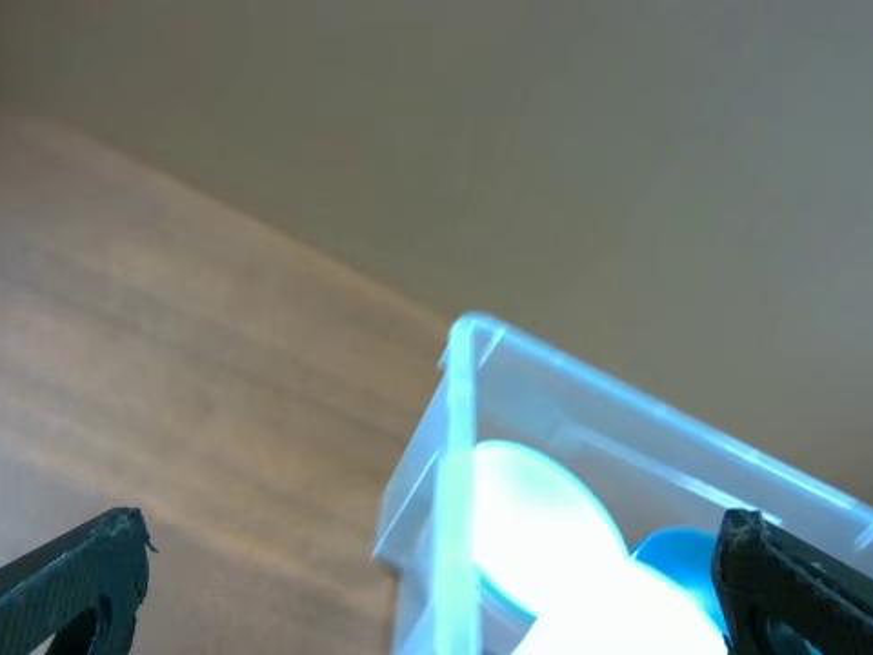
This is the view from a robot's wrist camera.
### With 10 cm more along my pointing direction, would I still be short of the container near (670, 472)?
yes

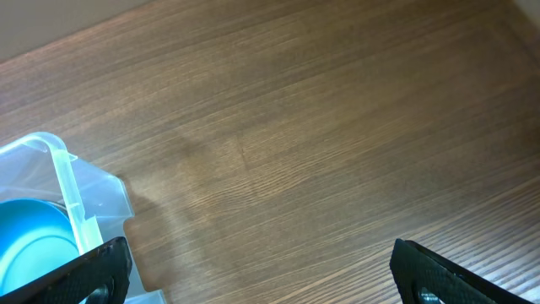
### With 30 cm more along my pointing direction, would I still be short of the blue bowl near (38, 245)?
no

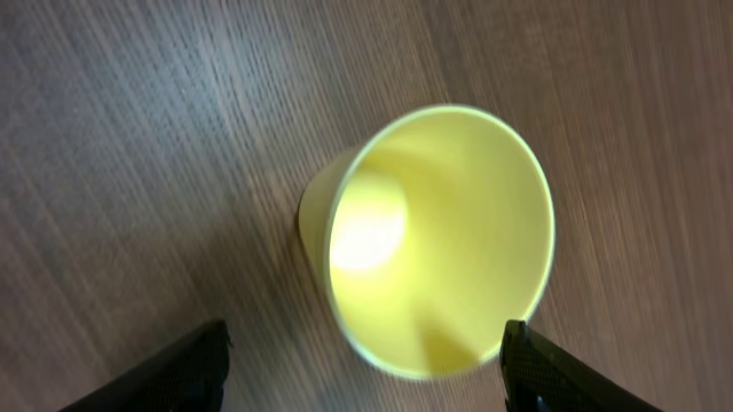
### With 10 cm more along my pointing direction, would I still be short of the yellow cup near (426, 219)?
no

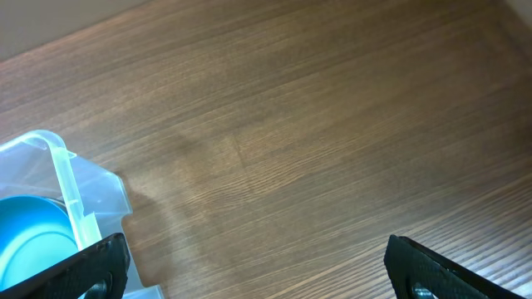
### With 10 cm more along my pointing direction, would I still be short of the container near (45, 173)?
yes

